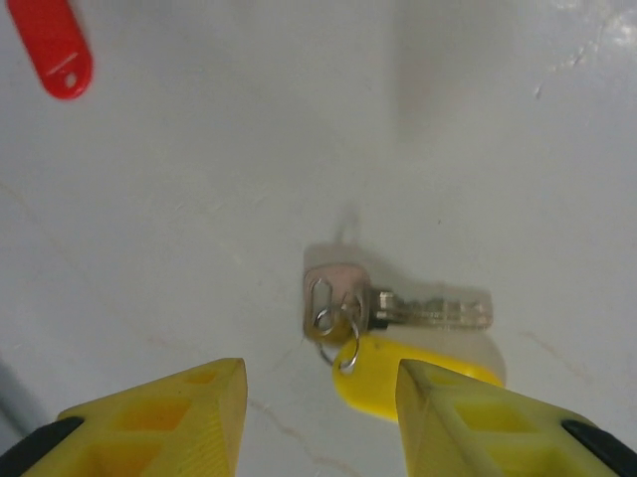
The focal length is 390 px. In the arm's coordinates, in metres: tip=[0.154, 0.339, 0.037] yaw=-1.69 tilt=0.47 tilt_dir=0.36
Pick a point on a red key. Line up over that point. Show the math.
Red key: at (47, 25)
Going straight down, the gripper lands at: (338, 349)
Error right in the image ≈ -0.101 m
Error up in the image ≈ 0.104 m
Image right, in the arm's axes = (cos(yaw), sin(yaw)) = (cos(-1.69), sin(-1.69)) = (-0.119, -0.993)
Image up, in the arm's axes = (-sin(yaw), cos(yaw)) = (0.993, -0.119)
Move = error right × image right + error up × image up = -0.101 × (-0.119, -0.993) + 0.104 × (0.993, -0.119) = (0.115, 0.088) m
New position = tip + move = (0.154, 0.339) + (0.115, 0.088) = (0.269, 0.427) m
Distance to move = √(0.115² + 0.088²) = 0.145 m
Lined up before the move (within 0.02 m)? 0.145 ≥ 0.02, so no
